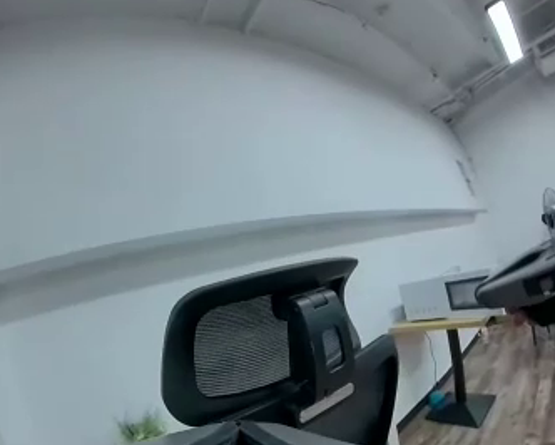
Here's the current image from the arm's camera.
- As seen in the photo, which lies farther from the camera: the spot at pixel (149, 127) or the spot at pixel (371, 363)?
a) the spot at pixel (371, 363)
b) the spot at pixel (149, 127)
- b
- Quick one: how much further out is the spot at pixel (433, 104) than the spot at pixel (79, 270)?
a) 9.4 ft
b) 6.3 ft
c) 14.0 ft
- a
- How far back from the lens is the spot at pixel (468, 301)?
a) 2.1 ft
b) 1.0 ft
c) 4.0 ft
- c
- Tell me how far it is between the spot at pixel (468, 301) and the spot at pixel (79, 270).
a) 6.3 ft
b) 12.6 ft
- a
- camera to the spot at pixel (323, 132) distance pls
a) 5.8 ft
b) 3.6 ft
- a
